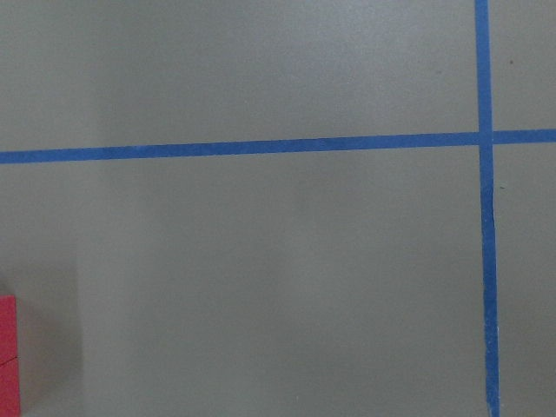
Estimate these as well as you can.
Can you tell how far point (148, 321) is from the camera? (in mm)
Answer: 319 mm
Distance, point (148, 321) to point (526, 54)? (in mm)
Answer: 357 mm
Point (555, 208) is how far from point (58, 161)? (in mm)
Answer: 389 mm
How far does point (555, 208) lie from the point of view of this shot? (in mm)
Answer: 301 mm
